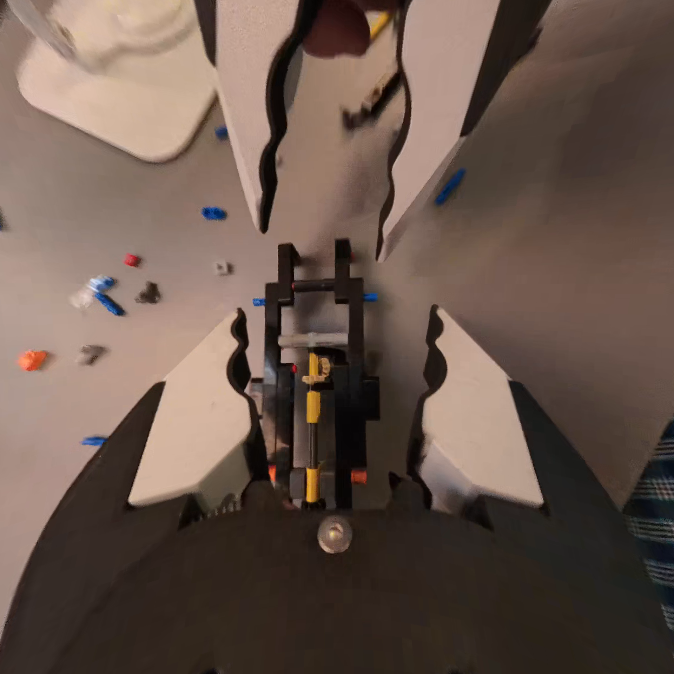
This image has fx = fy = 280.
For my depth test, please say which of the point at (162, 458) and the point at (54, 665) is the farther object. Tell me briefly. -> The point at (162, 458) is deeper.
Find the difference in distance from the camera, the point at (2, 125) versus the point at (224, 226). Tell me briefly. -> Looks like 33mm.
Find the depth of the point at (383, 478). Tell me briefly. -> Maybe 172mm.
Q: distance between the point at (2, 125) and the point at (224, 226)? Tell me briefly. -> I'd say 220mm.
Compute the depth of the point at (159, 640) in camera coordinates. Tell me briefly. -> I'd say 38mm.
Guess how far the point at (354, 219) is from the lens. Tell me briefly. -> 188mm, roughly.
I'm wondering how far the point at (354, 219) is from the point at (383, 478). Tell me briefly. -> About 166mm, straight-line.
